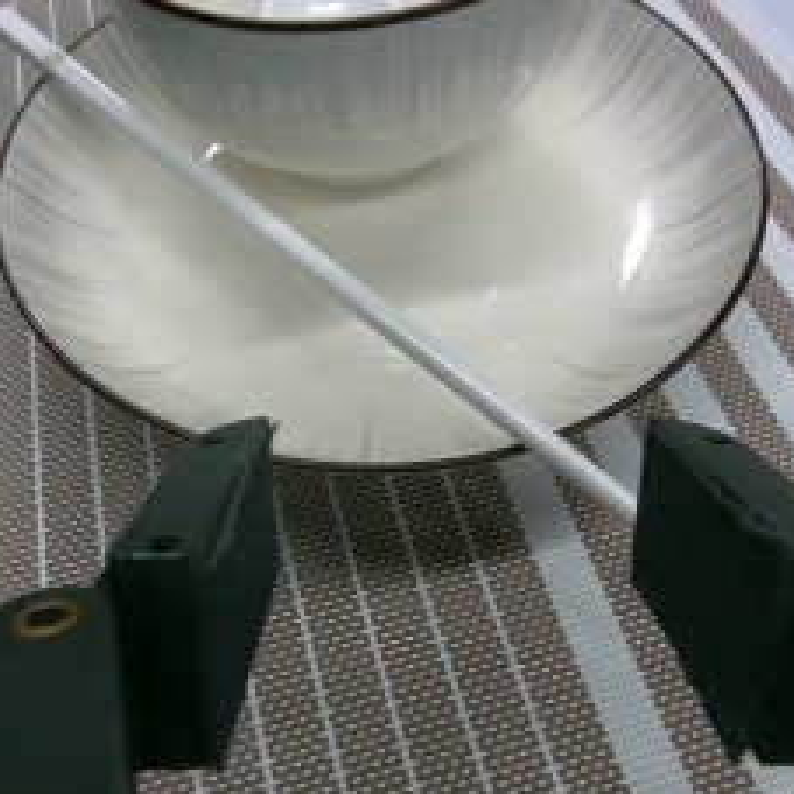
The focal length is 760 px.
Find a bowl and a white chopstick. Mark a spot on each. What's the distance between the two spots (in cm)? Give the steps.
Bowl: pixel (341, 92), depth ≈ 14.9 cm
White chopstick: pixel (26, 40), depth ≈ 19.3 cm
Offset across the image ≈ 9.0 cm
Depth offset = 19.3 − 14.9 = 4.4 cm
Distance = √(offset across the image² + depth offset²) = √(9.0² + 4.4²) = 10.0 cm
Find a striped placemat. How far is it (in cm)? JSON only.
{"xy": [473, 708], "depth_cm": 14.6}
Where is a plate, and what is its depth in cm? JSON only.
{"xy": [561, 250], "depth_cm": 20.2}
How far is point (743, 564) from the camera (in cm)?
7.5
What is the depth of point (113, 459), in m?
0.176
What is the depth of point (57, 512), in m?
0.169
